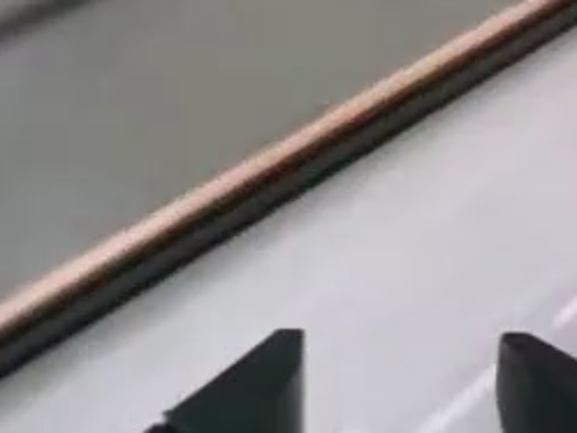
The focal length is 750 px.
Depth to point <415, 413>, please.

It's 0.39m away.

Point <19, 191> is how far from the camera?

It's 1.41m away.

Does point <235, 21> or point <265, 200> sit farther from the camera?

The farther one is point <235, 21>.

